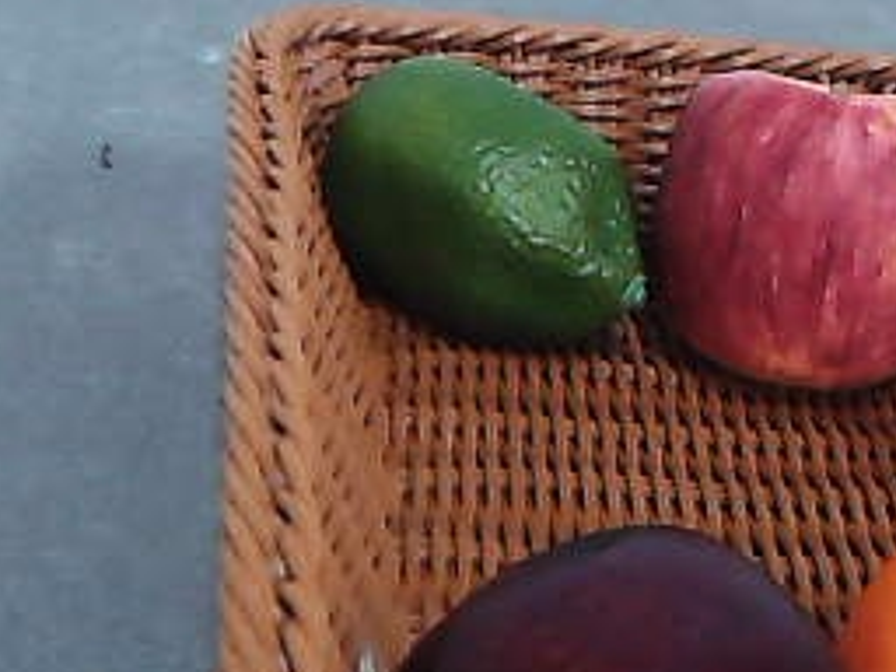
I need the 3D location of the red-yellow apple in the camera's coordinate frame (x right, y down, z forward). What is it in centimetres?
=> [8.7, -2.9, 33.5]
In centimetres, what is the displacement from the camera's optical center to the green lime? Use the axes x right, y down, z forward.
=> [1.7, -3.5, 34.8]
